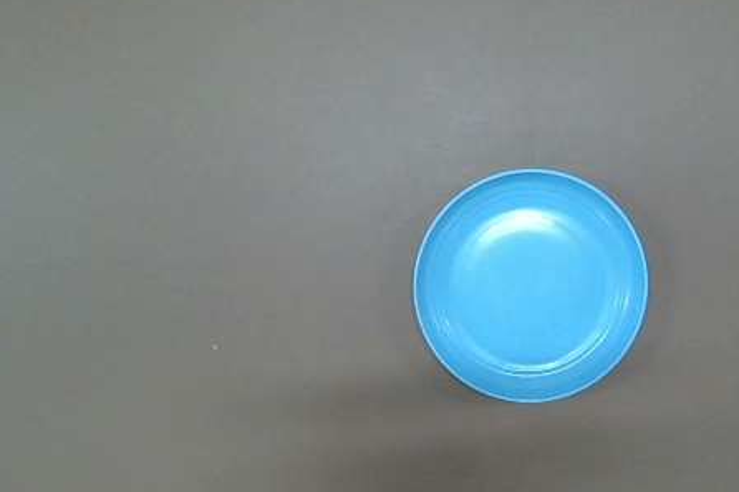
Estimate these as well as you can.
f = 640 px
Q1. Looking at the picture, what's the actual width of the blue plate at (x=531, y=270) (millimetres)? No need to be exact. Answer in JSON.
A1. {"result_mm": 196}

